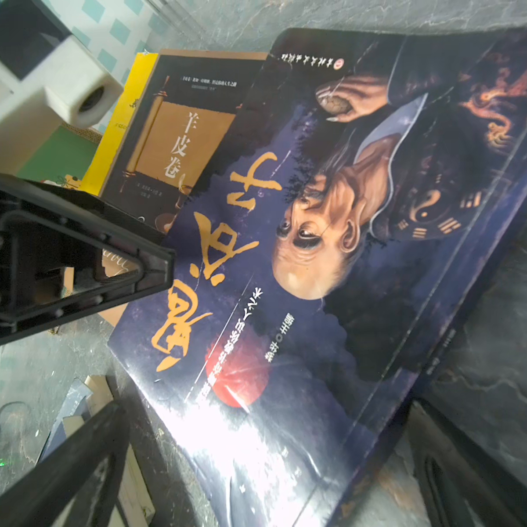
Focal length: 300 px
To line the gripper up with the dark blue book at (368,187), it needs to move 39 mm right.
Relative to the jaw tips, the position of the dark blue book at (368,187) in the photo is higher.
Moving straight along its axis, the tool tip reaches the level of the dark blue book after 56 mm.
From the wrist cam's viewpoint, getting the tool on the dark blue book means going up.
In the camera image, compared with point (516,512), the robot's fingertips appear higher.
